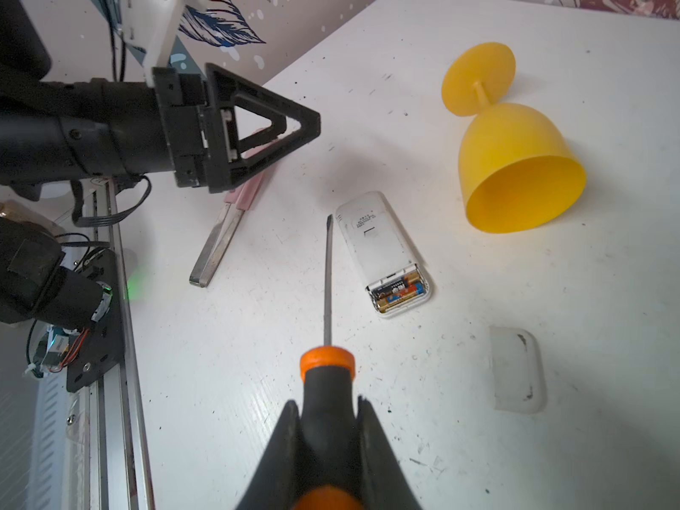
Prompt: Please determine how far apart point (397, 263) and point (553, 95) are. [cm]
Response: 26.5 centimeters.

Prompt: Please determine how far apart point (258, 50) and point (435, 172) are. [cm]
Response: 49.3 centimeters.

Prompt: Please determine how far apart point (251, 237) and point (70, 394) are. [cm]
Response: 27.0 centimeters.

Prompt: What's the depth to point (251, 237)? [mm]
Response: 366 millimeters.

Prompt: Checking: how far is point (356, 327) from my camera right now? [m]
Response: 0.268 meters.

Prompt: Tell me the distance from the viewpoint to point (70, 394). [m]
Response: 0.325 meters.

